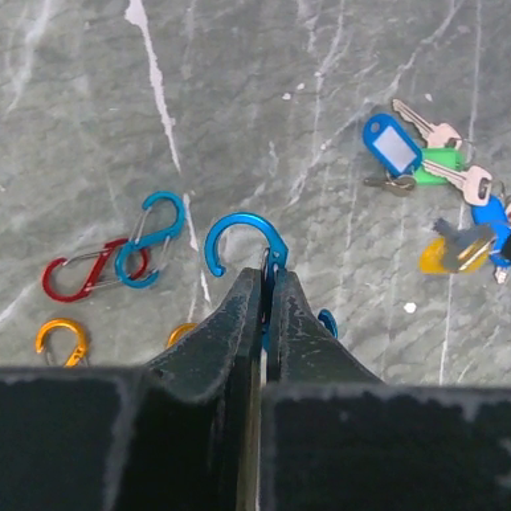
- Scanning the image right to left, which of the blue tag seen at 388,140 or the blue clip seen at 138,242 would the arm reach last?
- the blue clip
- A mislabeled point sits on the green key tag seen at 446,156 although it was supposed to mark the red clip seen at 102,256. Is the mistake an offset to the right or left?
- right
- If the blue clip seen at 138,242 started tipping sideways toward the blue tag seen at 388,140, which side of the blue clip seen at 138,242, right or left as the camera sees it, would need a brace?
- right
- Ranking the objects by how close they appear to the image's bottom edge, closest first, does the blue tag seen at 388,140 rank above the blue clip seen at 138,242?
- no
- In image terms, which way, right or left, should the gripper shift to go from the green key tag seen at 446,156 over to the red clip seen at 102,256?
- left
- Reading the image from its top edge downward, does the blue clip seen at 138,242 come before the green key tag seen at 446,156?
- no
